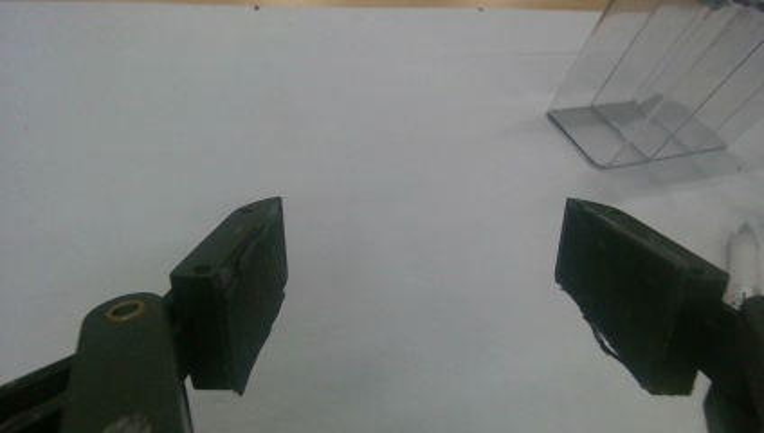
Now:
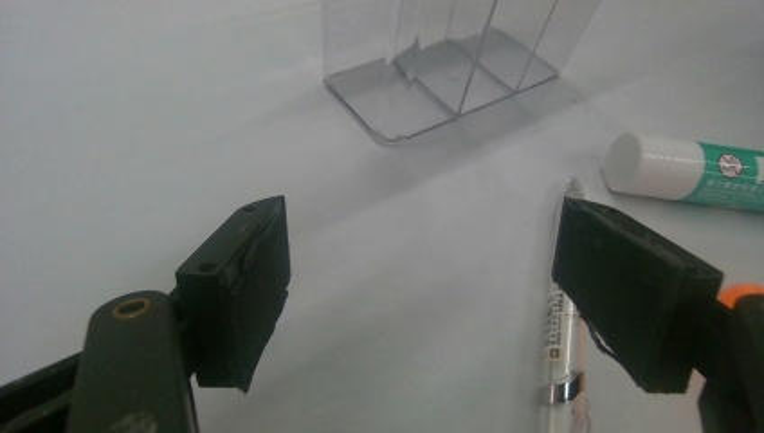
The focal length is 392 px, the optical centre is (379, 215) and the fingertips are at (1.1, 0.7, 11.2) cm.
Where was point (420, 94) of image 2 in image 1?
[621, 138]
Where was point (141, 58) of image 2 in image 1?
[413, 71]
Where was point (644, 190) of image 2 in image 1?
out of view
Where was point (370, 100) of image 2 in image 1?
[585, 133]
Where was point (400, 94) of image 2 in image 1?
[607, 135]
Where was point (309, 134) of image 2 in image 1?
[537, 149]
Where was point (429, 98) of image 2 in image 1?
[627, 142]
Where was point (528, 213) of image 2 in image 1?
[707, 240]
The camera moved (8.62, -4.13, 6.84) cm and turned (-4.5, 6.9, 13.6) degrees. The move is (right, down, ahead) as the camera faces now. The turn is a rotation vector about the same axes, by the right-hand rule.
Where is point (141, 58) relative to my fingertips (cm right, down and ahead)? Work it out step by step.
In image 1: (413, 71)
Lens distortion: small
Without the rotation = (413, 71) rotated by (4.5, -6.9, -13.6) degrees = (327, 36)
Parallax in x = 327 − 141 = 186 px
Pixels from centre = 327 − 379 = -52 px
Depth = (focal length × move right − pixels from centre × move ahead) / parallax = (392 × 8.62 − (-52) × 6.84) / 186 = (3379.04 − (-355.68)) / 186 = 3734.72 / 186 = 20.1 cm
Right of the camera ≈ -12.4 cm
Down from the camera ≈ -8.1 cm
Offset = (right, down, depth) − fingertips = (-12.4, -8.1, 20.1) − (1.1, 0.7, 11.2) = (-13.5, -8.8, 8.9) cm
Would the fingertips close on that exact spot? no
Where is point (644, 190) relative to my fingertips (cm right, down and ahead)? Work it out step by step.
In image 1: out of view, so can't triangulate
Depth ≈ 16.0 cm
Right of the camera = (x − centre x) × depth / focal length = (644 − 379) × 16.0 / 392 = 10.8 cm
Down from the camera = (y − centre y) × depth / focal length = (190 − 215) × 16.0 / 392 = -1.0 cm
Offset = (right, down, depth) − fingertips = (10.8, -1.0, 16.0) − (1.1, 0.7, 11.2) = (9.7, -1.7, 4.8) cm
Would the fingertips close on that exact spot? no
